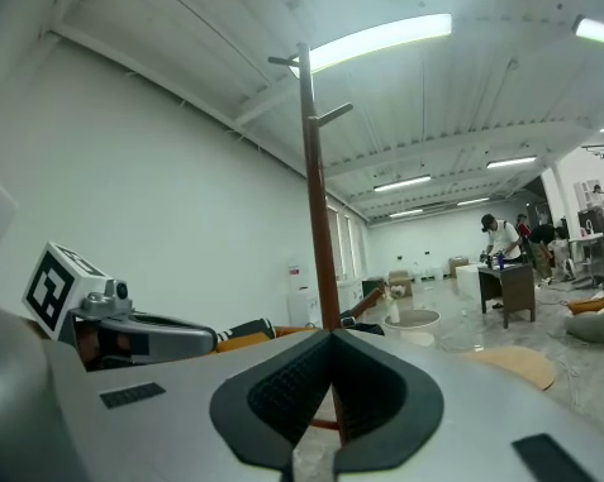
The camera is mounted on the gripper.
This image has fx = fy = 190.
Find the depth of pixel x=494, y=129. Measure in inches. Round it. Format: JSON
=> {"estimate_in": 71}
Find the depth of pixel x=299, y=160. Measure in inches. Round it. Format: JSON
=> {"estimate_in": 112}
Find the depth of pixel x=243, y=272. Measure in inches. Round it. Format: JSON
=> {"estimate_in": 76}
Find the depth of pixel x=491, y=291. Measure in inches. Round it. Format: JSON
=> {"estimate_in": 73}
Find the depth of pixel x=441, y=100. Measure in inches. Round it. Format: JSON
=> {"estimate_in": 62}
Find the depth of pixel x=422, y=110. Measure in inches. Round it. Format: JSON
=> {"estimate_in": 71}
